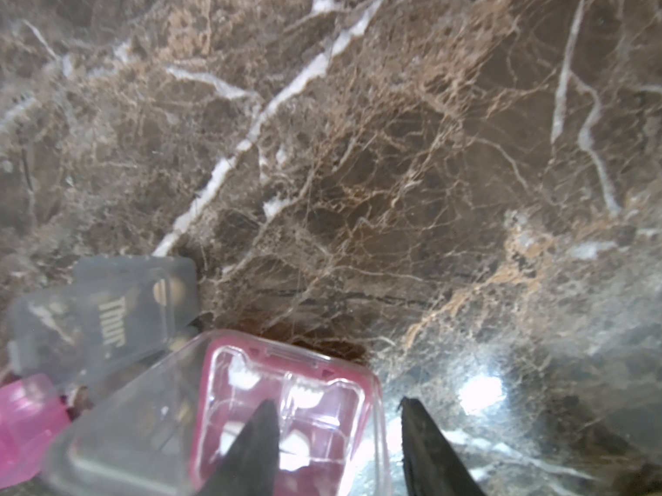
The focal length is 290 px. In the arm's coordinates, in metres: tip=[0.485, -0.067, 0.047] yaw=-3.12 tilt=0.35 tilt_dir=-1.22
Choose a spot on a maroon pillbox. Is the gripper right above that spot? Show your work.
Maroon pillbox: at (308, 375)
Going straight down, the gripper lands at: (346, 386)
Offset right in the picture ≈ -0.015 m
Offset up in the picture ≈ 0.003 m
Picture right, in the arm's axes = (cos(yaw), sin(yaw)) = (cos(-3.12), sin(-3.12)) = (-1.000, -0.022)
Picture up, in the arm's axes = (-sin(yaw), cos(yaw)) = (0.022, -1.000)
Move = offset right * picture right + offset up * picture up = -0.015 * (-1.000, -0.022) + 0.003 * (0.022, -1.000) = (0.015, -0.003) m
Target = tip + move = (0.485, -0.067) + (0.015, -0.003) = (0.500, -0.070) m
Length of the move = sqrt(0.015^2 + (-0.003)^2) = 0.015 m
Lined up (within 0.02 m)? 0.015 < 0.02, so yes
